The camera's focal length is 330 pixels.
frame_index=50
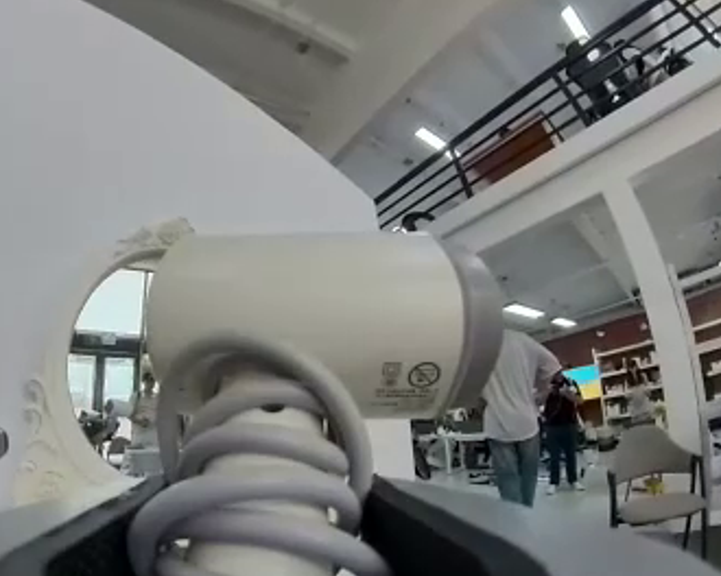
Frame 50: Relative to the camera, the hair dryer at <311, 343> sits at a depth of 0.100 meters.
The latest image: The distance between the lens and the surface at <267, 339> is 0.091 meters.
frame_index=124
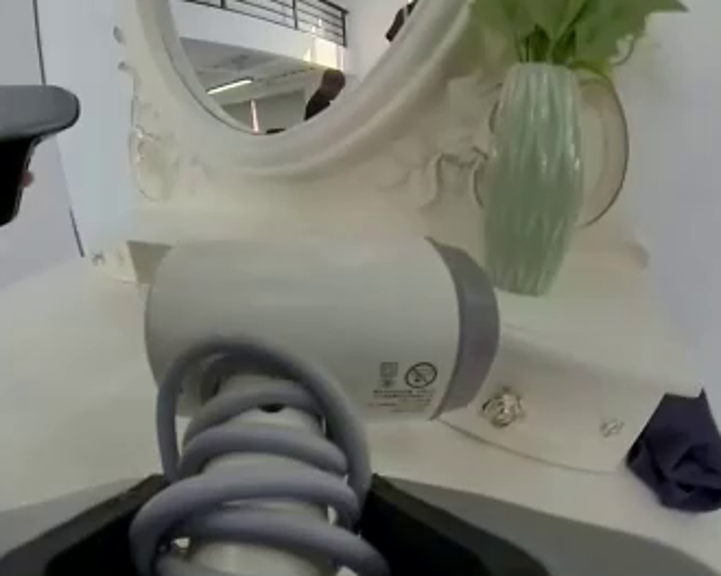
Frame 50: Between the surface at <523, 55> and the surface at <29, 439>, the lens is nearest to the surface at <29, 439>.
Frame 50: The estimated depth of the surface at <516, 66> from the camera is 4.110 meters.
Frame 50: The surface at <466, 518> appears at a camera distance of 0.071 meters.
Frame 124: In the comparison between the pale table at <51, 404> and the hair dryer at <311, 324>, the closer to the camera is the hair dryer.
